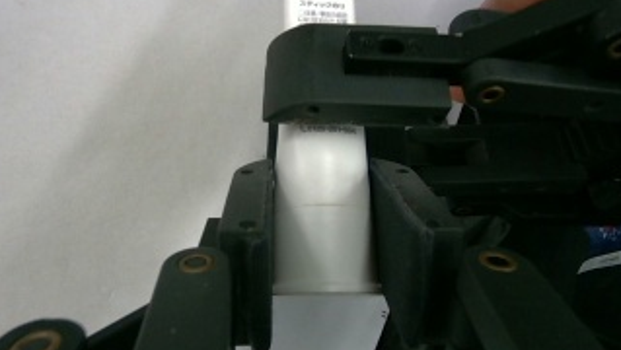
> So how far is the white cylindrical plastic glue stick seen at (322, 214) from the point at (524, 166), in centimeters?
approximately 7.7 centimeters
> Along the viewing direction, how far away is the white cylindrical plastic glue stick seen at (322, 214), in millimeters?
approximately 84 millimeters
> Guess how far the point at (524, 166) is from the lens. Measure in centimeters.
approximately 12.9 centimeters
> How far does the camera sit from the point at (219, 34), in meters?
approximately 0.180 meters
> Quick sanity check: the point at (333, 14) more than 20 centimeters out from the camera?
no
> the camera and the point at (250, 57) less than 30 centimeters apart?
yes
